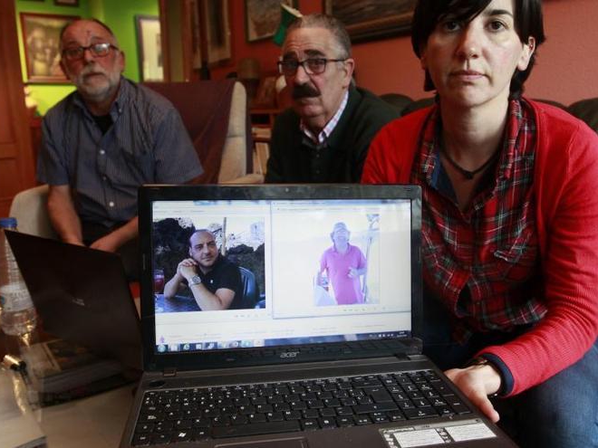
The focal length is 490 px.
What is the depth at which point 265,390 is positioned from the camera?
0.63 m

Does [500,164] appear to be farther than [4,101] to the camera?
No

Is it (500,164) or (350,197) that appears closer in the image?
(350,197)

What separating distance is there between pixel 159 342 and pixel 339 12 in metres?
2.19

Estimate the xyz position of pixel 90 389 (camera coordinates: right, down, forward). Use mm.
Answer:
(-349, 277, 812)

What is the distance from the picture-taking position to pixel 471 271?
909 millimetres

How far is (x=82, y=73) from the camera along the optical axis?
1.64 meters

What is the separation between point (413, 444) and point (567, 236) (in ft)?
1.48

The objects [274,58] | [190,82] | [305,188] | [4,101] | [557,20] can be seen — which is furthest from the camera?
[4,101]

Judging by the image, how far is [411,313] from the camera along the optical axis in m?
0.71

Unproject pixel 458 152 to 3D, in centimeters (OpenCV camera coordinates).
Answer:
(31, -14, 96)

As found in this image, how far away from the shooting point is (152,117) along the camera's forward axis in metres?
1.69

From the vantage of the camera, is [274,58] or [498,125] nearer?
[498,125]

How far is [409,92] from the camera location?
2.17 m

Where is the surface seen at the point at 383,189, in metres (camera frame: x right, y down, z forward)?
(0.12, -0.05, 0.70)

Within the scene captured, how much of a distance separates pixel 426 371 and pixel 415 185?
26 centimetres

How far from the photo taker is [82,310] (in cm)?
80

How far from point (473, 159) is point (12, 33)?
4.17 m

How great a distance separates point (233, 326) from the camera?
682 mm

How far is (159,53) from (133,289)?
5.58 m

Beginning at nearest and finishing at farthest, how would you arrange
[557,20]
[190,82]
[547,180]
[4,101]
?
[547,180], [557,20], [190,82], [4,101]

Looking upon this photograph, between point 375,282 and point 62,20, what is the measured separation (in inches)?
221

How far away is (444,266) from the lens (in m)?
0.93
